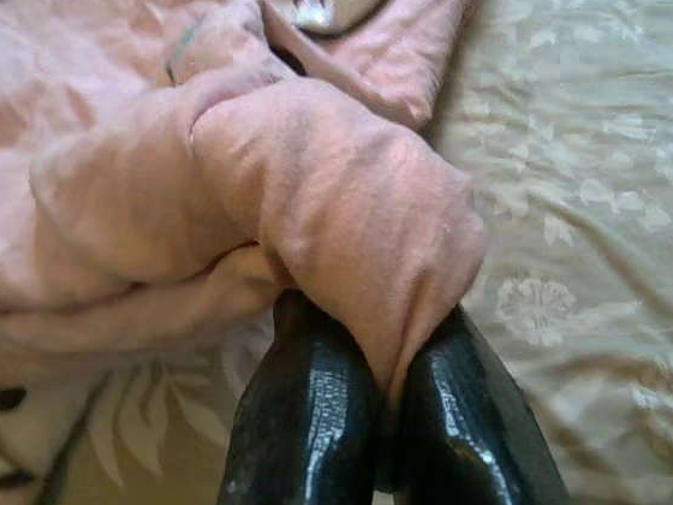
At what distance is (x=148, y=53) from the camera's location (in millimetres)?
393

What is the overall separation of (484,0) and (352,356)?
558 millimetres

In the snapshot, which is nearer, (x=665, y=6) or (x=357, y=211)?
(x=357, y=211)

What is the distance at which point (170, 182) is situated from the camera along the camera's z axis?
0.307ft

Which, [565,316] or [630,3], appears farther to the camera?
[630,3]

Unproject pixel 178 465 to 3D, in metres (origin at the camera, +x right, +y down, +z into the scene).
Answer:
(-0.094, 0.127, 0.285)

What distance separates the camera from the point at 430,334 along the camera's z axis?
0.060 meters

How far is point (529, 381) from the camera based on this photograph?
308 millimetres

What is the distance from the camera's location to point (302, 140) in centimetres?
7.2

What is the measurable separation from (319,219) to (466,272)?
2.1 cm

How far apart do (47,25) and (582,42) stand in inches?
19.91

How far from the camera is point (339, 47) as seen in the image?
15.71 inches

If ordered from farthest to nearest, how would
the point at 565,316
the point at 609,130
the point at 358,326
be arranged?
the point at 609,130
the point at 565,316
the point at 358,326

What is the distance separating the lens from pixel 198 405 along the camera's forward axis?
30.0 centimetres

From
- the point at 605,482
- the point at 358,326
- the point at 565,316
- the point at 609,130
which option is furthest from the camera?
the point at 609,130

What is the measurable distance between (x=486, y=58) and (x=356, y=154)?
46.0cm

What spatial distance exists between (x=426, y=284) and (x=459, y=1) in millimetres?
452

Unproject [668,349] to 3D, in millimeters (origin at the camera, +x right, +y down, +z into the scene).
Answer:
(226, 66, 317)

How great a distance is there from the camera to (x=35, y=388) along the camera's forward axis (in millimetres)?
281

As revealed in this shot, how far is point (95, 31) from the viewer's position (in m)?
0.410

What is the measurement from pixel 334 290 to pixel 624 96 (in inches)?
19.35

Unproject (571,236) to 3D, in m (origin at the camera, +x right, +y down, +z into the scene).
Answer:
(0.182, -0.012, 0.365)

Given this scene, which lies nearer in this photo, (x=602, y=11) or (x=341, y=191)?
(x=341, y=191)
